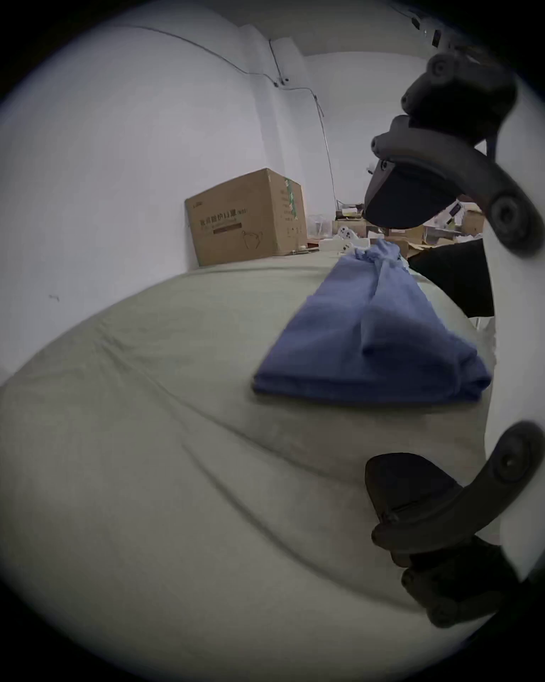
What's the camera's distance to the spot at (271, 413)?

5.7 inches

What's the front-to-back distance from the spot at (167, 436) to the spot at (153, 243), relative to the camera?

30.9 inches

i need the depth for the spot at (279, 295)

15.4 inches

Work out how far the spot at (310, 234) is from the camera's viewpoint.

60.9 inches

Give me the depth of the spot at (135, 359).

10.1 inches

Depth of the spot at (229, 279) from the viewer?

24.8 inches

